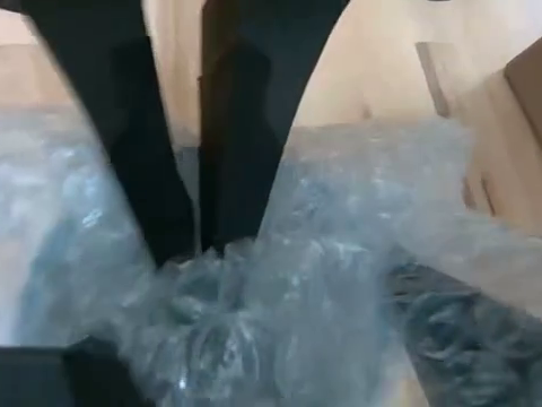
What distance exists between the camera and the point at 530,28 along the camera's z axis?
27.9cm

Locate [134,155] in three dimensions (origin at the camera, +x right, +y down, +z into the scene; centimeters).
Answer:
(-3.3, -1.2, 8.9)

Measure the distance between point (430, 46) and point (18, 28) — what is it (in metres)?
0.264

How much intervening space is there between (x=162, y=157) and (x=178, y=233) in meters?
0.021

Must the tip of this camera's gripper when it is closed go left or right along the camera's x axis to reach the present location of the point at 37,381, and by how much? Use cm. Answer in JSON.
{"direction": "left", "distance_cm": 3.3}

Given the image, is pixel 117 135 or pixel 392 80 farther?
pixel 392 80

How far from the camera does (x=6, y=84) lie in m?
0.198

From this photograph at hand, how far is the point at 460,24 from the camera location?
10.63 inches

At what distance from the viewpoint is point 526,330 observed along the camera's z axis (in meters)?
0.062

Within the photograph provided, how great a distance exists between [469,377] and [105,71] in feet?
0.315

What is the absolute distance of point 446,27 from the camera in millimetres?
267

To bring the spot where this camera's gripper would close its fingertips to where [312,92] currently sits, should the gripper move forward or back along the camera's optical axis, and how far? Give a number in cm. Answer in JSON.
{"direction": "forward", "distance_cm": 12.2}

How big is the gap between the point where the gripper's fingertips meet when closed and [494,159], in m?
0.193

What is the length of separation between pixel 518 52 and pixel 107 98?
0.304 meters

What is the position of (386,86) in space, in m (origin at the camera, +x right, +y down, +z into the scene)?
(0.077, -0.078, 0.242)

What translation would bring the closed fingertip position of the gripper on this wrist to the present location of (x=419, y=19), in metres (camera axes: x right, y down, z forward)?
(0.097, -0.153, 0.156)

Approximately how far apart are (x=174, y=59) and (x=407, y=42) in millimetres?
161

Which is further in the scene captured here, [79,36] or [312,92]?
[312,92]

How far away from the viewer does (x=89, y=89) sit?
0.078 m

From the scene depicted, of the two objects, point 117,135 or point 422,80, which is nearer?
point 117,135

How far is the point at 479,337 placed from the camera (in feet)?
0.216

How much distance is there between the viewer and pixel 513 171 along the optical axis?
0.238 metres

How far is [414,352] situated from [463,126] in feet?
0.654

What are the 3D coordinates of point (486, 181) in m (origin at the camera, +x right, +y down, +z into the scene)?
(0.138, -0.014, 0.232)

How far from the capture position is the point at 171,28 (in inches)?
8.95
